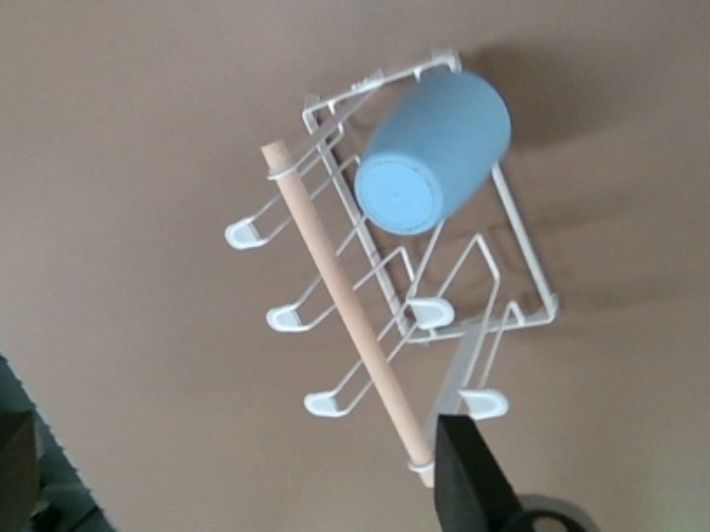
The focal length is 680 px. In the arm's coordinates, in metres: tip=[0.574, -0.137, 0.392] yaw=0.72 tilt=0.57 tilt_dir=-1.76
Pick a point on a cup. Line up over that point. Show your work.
Cup: at (432, 153)
Going straight down, the gripper lands at: (494, 99)
Error right in the image ~ -0.014 m
Error up in the image ~ -0.007 m
Image right, in the arm's axes = (cos(yaw), sin(yaw)) = (cos(0.72), sin(0.72)) = (0.752, 0.659)
Image up, in the arm's axes = (-sin(yaw), cos(yaw)) = (-0.659, 0.752)
Move = error right * image right + error up * image up = -0.014 * (0.752, 0.659) + (-0.007) * (-0.659, 0.752) = (-0.006, -0.014) m
New position = tip + move = (0.574, -0.137) + (-0.006, -0.014) = (0.568, -0.151) m
Distance to move = sqrt((-0.006)**2 + (-0.014)**2) = 0.015 m
Lined up before the move (within 0.02 m)? 0.015 < 0.02, so yes
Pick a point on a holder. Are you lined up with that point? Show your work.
Holder: at (329, 279)
Going straight down, the gripper lands at: (494, 99)
Error right in the image ~ -0.066 m
Error up in the image ~ -0.087 m
Image right, in the arm's axes = (cos(yaw), sin(yaw)) = (cos(0.72), sin(0.72)) = (0.752, 0.659)
Image up, in the arm's axes = (-sin(yaw), cos(yaw)) = (-0.659, 0.752)
Move = error right * image right + error up * image up = -0.066 * (0.752, 0.659) + (-0.087) * (-0.659, 0.752) = (0.008, -0.109) m
New position = tip + move = (0.574, -0.137) + (0.008, -0.109) = (0.582, -0.246) m
Distance to move = sqrt(0.008**2 + (-0.109)**2) = 0.109 m
Lined up (within 0.02 m)? 0.109 >= 0.02, so no
